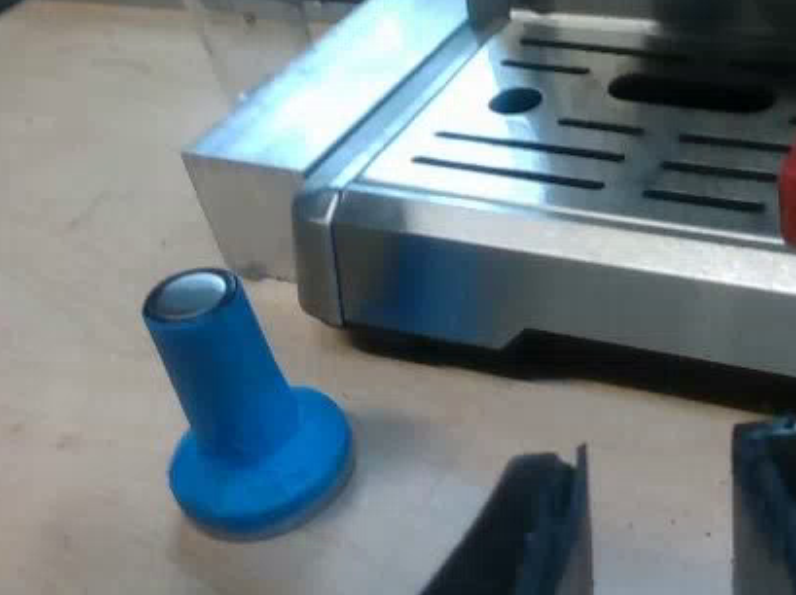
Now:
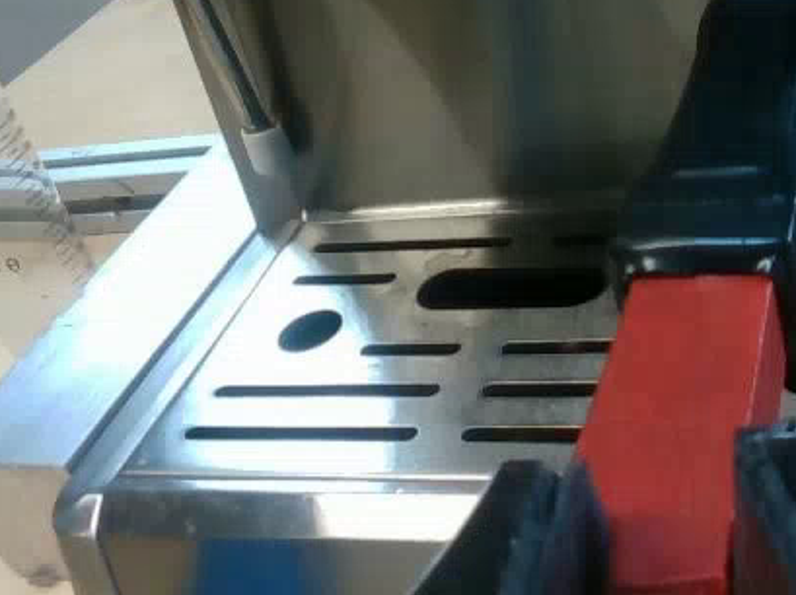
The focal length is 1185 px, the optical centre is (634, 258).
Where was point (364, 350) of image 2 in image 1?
[561, 121]
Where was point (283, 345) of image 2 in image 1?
[492, 107]
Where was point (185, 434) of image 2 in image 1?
[409, 160]
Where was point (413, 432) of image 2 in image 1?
[601, 185]
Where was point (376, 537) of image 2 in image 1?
[566, 255]
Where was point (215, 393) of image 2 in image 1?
[434, 134]
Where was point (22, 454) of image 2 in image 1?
[265, 158]
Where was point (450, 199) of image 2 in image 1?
[636, 19]
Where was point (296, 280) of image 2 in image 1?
[503, 62]
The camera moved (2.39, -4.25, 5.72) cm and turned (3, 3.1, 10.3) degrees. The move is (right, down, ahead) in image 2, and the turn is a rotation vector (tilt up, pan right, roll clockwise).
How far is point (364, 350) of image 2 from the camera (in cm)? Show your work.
Same point in image 1: (561, 121)
Lens distortion: small
Without the rotation = (561, 121) rotated by (-3, -3.1, -10.3) degrees = (479, 204)
Shift in y = 204 − 350 = -146 px
Pixels from centre = 204 − 258 = -54 px
Depth = (focal length × move down − pixels from centre × move ahead) ÷ shift = (1185 × (-4.25) − (-54) × 5.72) ÷ (-146) = (-5036.25 − (-308.88)) ÷ (-146) = -4727.37 ÷ (-146) = 32.4 cm
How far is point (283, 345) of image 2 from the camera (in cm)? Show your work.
Same point in image 1: (492, 107)
Lens distortion: small
Without the rotation = (492, 107) rotated by (-3, -3.1, -10.3) degrees = (408, 202)
Shift in y = 202 − 345 = -143 px
Pixels from centre = 202 − 258 = -56 px
Depth = (focal length × move down − pixels from centre × move ahead) ÷ shift = (1185 × (-4.25) − (-56) × 5.72) ÷ (-143) = (-5036.25 − (-320.32)) ÷ (-143) = -4715.93 ÷ (-143) = 33.0 cm
